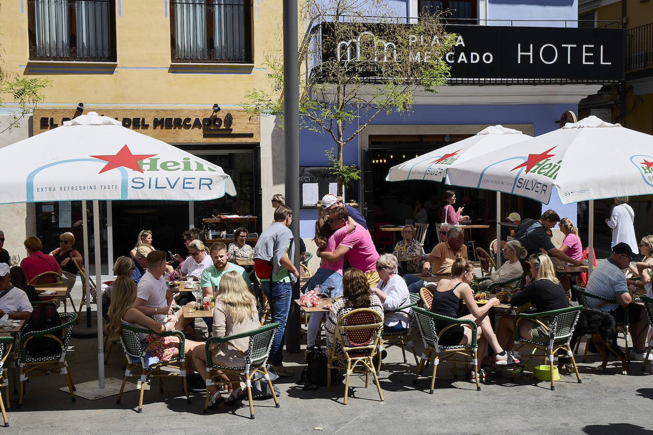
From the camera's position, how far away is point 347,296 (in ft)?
21.7

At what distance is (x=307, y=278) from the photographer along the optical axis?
965 centimetres

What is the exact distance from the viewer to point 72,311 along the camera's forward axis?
11.3 meters

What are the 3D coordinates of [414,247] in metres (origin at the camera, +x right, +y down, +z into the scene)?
(1.47, 0.50, 10.88)

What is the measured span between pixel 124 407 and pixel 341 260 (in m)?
2.98

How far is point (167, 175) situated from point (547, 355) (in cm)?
434

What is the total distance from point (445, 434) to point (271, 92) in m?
10.0

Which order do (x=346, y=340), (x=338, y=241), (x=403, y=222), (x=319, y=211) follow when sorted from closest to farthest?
(x=346, y=340) < (x=338, y=241) < (x=319, y=211) < (x=403, y=222)

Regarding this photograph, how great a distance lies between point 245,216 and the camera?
1441 cm

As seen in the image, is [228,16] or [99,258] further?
[228,16]

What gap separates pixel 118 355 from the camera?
8.39 m

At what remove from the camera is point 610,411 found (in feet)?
19.9

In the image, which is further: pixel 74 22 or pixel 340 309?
pixel 74 22

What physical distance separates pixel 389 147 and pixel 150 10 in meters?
6.04

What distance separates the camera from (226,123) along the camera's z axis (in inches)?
552

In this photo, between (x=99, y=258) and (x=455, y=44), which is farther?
(x=455, y=44)

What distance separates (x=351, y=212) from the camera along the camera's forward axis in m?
9.59

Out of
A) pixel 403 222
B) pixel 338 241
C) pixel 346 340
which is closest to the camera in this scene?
pixel 346 340

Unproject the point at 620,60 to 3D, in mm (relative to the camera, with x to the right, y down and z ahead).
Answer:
(6695, -3572, 14789)

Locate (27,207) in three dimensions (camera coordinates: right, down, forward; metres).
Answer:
(-6.23, -0.20, 13.55)

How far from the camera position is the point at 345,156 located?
1488 centimetres

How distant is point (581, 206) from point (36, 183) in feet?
66.9

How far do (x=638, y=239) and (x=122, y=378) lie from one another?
18545 millimetres
